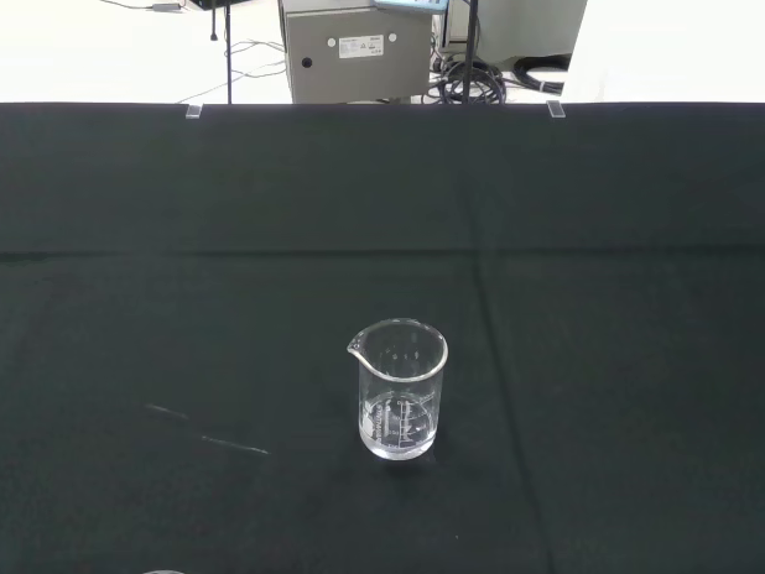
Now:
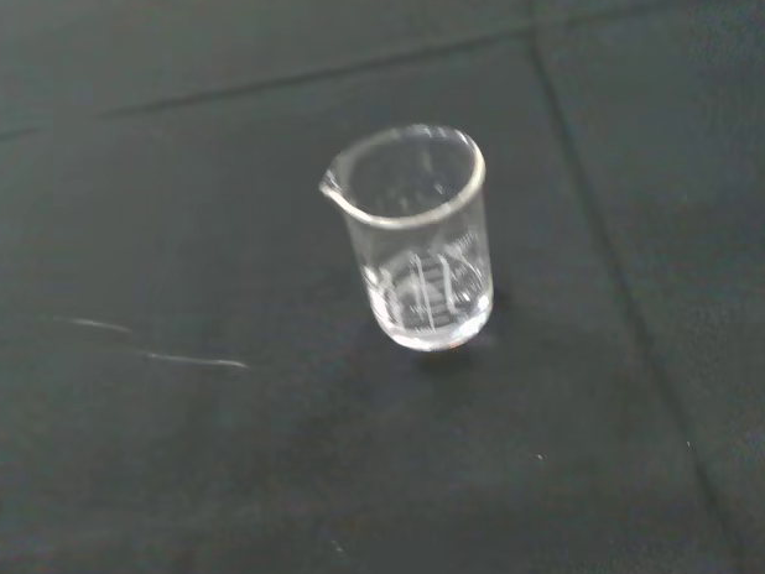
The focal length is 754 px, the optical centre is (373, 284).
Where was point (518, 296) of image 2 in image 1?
[451, 433]
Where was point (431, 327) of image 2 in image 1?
[398, 445]
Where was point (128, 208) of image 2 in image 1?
[184, 327]
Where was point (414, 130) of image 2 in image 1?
[409, 321]
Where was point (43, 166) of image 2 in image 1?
[118, 284]
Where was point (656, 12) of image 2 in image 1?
[558, 257]
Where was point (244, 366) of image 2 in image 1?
[267, 453]
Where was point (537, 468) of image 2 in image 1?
[453, 543]
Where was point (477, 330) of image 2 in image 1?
[423, 451]
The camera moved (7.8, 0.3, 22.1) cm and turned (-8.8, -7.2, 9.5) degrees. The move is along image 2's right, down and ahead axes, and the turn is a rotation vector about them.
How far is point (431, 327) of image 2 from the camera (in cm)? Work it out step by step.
Same point in image 1: (398, 445)
Lens distortion: small
Corrected for the turn = (398, 445) rotated by (8.8, 7.2, -9.5) degrees = (509, 315)
Disparity in x = 509 − 431 = 78 px
Pixels from centre = 509 − 373 = 136 px
Depth = (focal length × move right − pixels from centre × move ahead) ÷ disparity = (754 × 7.8 − 136 × 22.1) ÷ 78 = (5881.2 − 3005.6) ÷ 78 = 2875.6 ÷ 78 = 36.9 cm
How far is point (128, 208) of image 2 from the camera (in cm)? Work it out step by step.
Same point in image 1: (184, 327)
Lens distortion: small
Corrected for the turn = (184, 327) rotated by (8.8, 7.2, -9.5) degrees = (282, 234)
Disparity in x = 282 − 128 = 154 px
Pixels from centre = 282 − 373 = -91 px
Depth = (focal length × move right − pixels from centre × move ahead) ÷ disparity = (754 × 7.8 − (-91) × 22.1) ÷ 154 = (5881.2 − (-2011.1)) ÷ 154 = 7892.3 ÷ 154 = 51.2 cm
